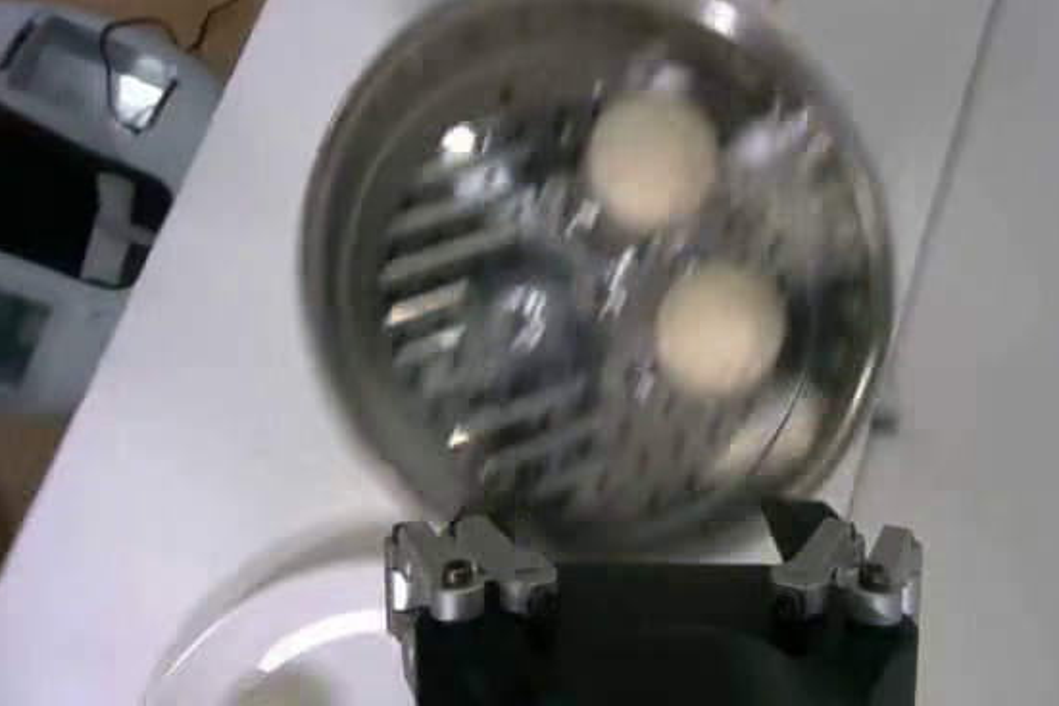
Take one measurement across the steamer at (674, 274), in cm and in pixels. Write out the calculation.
True span ~ 30.1 cm
Opposite edges: (302, 274), (892, 274)
Apparent span = 892 - 302 = 590 px
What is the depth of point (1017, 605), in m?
0.52
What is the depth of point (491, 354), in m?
0.37
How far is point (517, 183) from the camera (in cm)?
37.2
